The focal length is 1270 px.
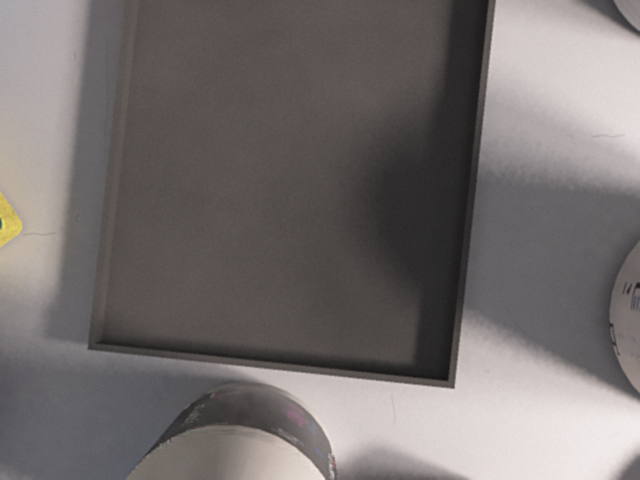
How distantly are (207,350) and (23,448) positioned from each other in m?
0.070

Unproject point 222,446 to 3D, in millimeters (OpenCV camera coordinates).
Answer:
(-23, 49, 301)

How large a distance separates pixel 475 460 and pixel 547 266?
0.229 ft

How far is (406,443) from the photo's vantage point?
429mm

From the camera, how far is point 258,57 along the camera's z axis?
0.427 m

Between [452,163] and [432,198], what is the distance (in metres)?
0.014

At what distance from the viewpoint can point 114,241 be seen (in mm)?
426

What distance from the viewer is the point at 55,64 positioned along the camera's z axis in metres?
0.430

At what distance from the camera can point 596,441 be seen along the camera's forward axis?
42.9 centimetres

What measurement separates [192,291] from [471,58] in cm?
12.2

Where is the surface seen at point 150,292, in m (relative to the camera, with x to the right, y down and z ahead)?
(-0.057, 0.018, 0.426)

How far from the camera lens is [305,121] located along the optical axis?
427mm

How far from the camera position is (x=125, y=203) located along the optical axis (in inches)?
16.78

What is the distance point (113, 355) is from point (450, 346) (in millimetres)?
113

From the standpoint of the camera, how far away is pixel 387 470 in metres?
0.429

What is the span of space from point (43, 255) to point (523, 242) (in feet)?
0.531

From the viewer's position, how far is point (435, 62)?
1.401ft

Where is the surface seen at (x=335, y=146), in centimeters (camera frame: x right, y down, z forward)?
(0.5, -3.1, 42.7)
